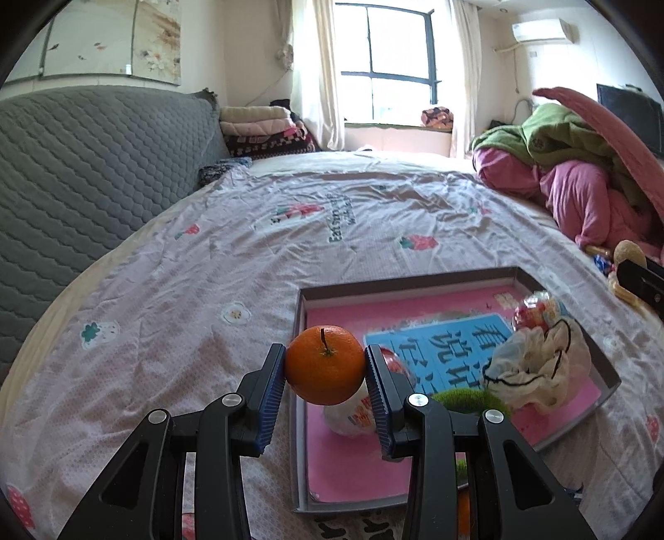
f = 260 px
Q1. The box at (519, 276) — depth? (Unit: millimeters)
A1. around 281mm

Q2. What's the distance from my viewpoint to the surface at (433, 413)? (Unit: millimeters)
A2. around 68mm

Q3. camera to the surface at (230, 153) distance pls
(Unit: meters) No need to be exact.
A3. around 1.55m

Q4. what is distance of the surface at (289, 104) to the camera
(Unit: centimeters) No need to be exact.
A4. around 206cm

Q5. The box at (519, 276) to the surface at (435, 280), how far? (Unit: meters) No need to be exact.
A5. around 0.14m

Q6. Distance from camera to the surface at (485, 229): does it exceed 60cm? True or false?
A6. false

